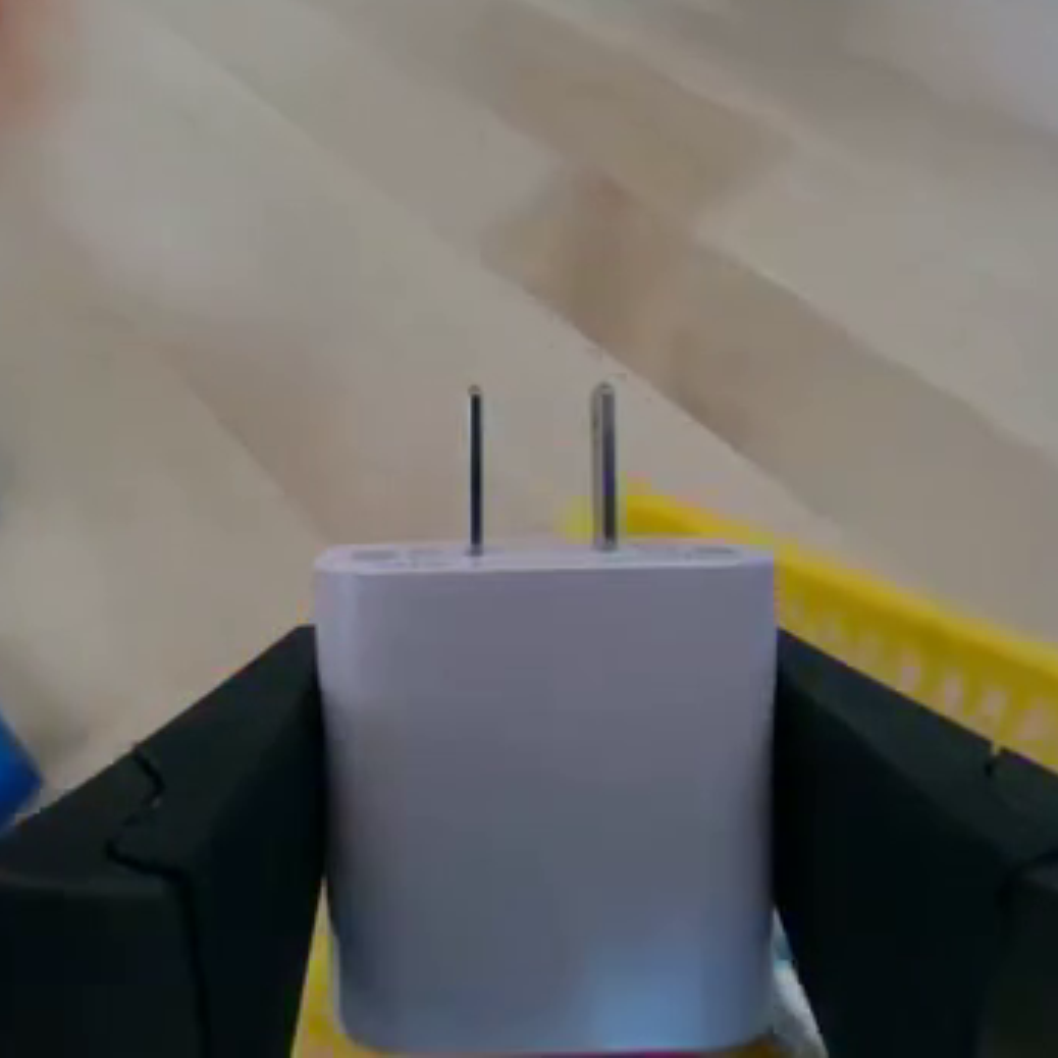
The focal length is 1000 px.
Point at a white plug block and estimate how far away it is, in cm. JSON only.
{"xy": [548, 769], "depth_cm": 8.3}
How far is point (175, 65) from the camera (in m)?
0.395
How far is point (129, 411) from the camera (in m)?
0.303
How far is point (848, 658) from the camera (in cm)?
17.9
